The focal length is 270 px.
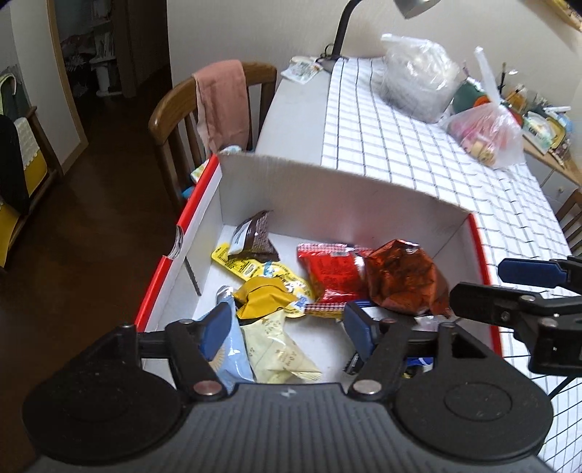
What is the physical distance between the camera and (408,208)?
263mm

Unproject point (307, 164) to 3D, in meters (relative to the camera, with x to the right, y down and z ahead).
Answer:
(0.018, -0.073, 0.247)

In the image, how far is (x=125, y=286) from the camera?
37.87 inches

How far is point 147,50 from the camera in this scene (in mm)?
1879

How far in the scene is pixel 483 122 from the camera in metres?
0.470

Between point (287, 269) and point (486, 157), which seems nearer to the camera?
point (287, 269)

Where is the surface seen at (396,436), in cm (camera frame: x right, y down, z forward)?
(2.2, 4.0, 4.2)

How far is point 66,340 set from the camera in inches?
30.44

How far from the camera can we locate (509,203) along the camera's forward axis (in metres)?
0.451

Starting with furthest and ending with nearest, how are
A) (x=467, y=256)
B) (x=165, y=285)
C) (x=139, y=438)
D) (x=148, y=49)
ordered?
(x=148, y=49)
(x=467, y=256)
(x=165, y=285)
(x=139, y=438)

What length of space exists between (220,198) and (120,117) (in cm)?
216.1

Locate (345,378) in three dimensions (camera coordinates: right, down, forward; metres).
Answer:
(0.056, 0.133, 0.240)

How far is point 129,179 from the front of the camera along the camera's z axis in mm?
1319

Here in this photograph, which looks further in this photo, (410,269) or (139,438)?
(410,269)

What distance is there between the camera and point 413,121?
1.894 feet

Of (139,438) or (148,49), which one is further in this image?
(148,49)

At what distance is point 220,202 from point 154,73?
2.833 meters

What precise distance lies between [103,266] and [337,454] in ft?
4.150

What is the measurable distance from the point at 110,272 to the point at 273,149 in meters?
0.970

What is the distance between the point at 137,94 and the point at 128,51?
464 millimetres

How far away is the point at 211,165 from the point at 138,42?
2611 millimetres

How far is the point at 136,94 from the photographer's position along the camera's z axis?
1995mm

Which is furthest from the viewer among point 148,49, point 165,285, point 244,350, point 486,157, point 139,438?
point 148,49
